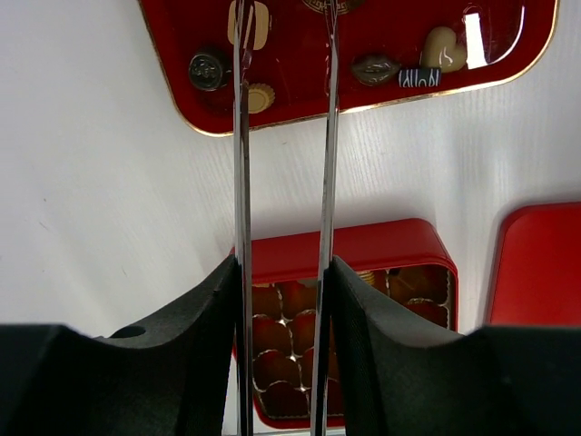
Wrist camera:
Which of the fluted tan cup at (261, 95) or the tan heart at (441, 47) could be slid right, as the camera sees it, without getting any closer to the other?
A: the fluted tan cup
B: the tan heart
B
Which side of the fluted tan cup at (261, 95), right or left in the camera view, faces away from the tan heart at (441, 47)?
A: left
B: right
A
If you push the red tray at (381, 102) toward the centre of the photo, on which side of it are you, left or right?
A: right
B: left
A
